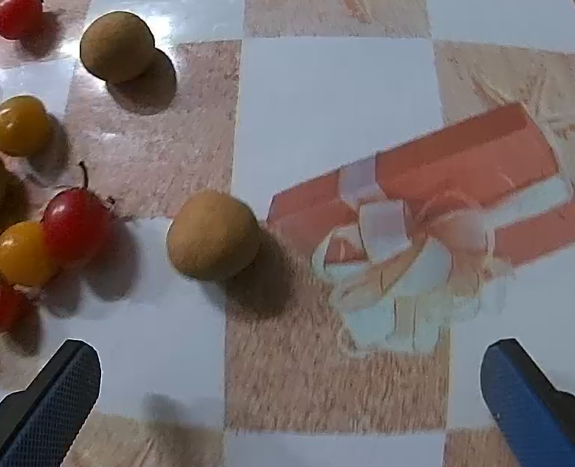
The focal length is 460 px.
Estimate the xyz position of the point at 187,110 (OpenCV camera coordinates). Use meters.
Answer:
(-0.033, -0.041, 0.144)

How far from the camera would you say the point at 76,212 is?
4.84 inches

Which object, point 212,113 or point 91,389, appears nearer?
point 91,389

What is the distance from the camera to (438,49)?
0.14 m

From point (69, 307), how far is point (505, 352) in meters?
0.13

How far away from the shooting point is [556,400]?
7.8 cm

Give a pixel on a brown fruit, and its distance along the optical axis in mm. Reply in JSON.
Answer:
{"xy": [213, 234], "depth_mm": 114}

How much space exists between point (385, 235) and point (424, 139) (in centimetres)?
3.3

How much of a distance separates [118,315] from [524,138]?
14.3 centimetres

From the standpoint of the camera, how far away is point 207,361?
13.0 centimetres

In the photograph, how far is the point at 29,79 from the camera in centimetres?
15.3

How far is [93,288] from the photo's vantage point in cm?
13.7

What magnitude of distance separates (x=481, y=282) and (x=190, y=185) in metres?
0.09

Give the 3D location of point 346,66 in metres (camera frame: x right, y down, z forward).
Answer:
(0.020, -0.055, 0.142)

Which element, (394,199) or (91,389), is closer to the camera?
(91,389)

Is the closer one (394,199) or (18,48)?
(394,199)

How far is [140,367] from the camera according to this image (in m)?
0.13

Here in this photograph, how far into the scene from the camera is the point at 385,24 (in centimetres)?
14.4
